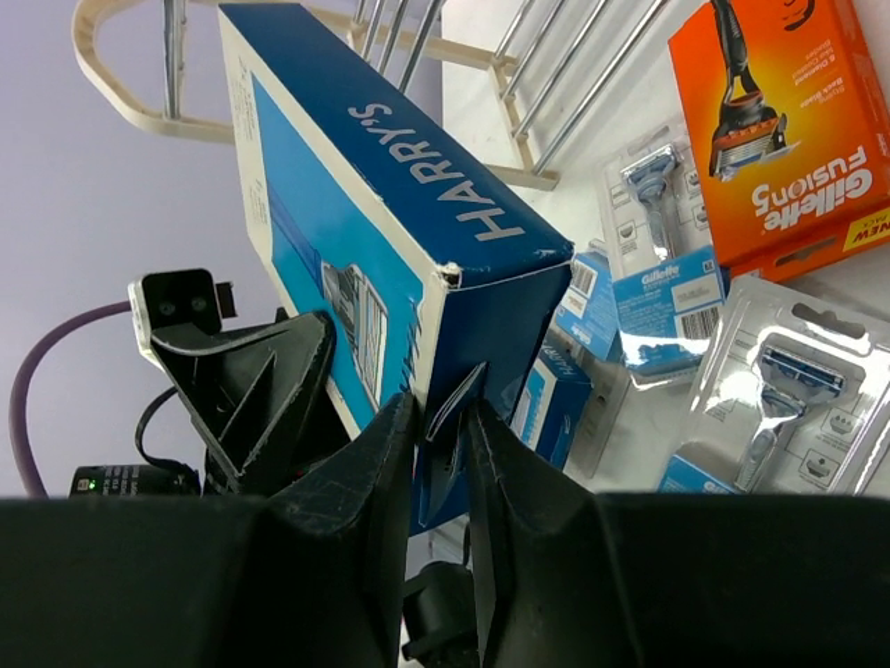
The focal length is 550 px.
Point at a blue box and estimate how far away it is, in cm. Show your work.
Position in the image: (586, 313)
Edge pixels: (578, 253), (590, 352)
Span in the image = sqrt((590 - 578)**2 + (352 - 253)**2) = 100 px
Real span ~ 8.7 cm
Distance = focal length * real span / span in the image = 550 * 8.7 / 100 = 47.9 cm
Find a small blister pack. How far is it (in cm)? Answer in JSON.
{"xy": [665, 272], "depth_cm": 37.9}
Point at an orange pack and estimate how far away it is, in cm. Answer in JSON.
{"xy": [780, 89], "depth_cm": 31.2}
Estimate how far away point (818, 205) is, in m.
0.292
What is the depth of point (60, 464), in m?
0.641
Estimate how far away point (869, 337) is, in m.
0.280
